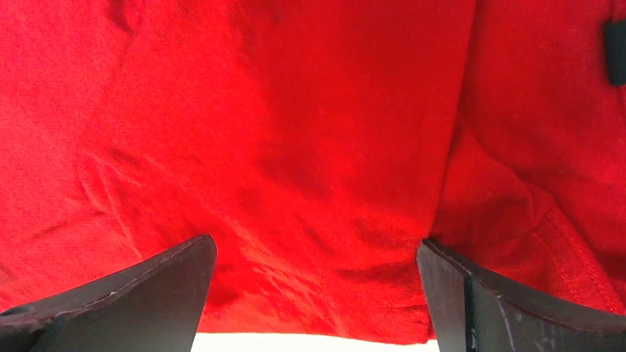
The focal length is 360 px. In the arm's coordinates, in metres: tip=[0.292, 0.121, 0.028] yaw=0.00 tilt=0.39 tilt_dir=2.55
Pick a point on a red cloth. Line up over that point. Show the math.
Red cloth: at (327, 130)
Going straight down, the gripper lands at: (324, 232)
Offset right in the image ≈ 0.000 m
Offset up in the image ≈ 0.044 m
Image right, in the arm's axes = (cos(yaw), sin(yaw)) = (cos(0.00), sin(0.00)) = (1.000, 0.000)
Image up, in the arm's axes = (-sin(yaw), cos(yaw)) = (0.000, 1.000)
Move = offset right × image right + offset up × image up = 0.000 × (1.000, 0.000) + 0.044 × (0.000, 1.000) = (0.000, 0.044) m
Target = tip + move = (0.292, 0.121) + (0.000, 0.044) = (0.292, 0.165) m
Distance to move = √(0.000² + 0.044²) = 0.044 m
Lined up already (within 0.02 m)? 0.044 ≥ 0.02, so no
